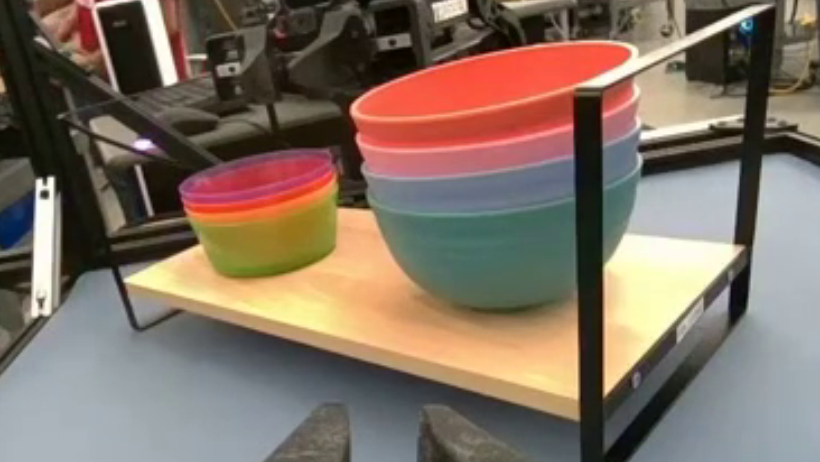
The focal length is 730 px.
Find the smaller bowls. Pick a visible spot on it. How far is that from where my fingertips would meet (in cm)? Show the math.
Where the fingertips would meet: at (388, 436), depth ≈ 10.9 cm
Smaller bowls: at (261, 211), depth ≈ 51.4 cm
Ahead = object depth − fingertip depth = 51.4 − 10.9 = 40.5 cm
Right of the fingertips ≈ -5.1 cm
Down from the fingertips ≈ -9.0 cm
Distance = √(ahead² + right² + down²) = √(40.5² + (-5.1)² + (-9.0)²) = 41.8 cm
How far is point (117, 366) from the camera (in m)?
0.552
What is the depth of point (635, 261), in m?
0.427
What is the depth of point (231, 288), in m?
0.518
